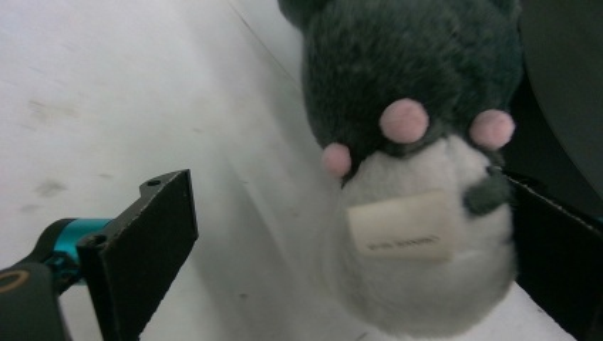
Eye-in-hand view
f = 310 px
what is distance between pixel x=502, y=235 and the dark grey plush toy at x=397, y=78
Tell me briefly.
approx 4.1 centimetres
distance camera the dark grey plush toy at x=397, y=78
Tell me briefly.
Depth: 7.1 centimetres.
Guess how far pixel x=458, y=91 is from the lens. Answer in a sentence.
Pixel x=458, y=91 sits about 7.3 centimetres away.
